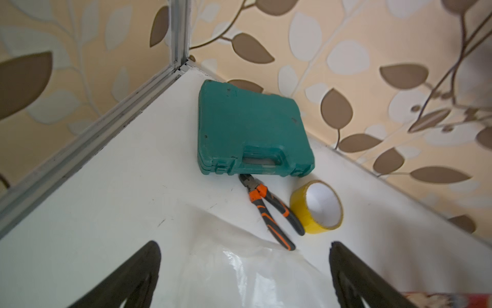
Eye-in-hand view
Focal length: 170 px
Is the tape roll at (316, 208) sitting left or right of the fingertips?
right
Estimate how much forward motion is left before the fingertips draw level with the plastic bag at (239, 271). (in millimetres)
Roughly 95 mm.
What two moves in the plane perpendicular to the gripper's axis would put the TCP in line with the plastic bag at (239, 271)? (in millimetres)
9 mm left / 180 mm down.
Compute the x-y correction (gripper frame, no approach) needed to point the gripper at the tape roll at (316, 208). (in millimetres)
149 mm right / 170 mm down.
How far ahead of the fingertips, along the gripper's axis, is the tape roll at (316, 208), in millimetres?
About 210 mm.
